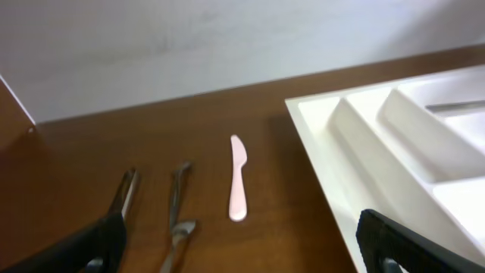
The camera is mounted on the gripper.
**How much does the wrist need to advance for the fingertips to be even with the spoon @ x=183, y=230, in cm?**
14.2 centimetres

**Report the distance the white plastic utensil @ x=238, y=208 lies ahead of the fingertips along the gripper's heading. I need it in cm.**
16.4 centimetres

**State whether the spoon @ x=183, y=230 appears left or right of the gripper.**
left

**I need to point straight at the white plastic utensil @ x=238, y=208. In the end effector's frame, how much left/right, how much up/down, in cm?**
left 0.6 centimetres, down 14.2 centimetres

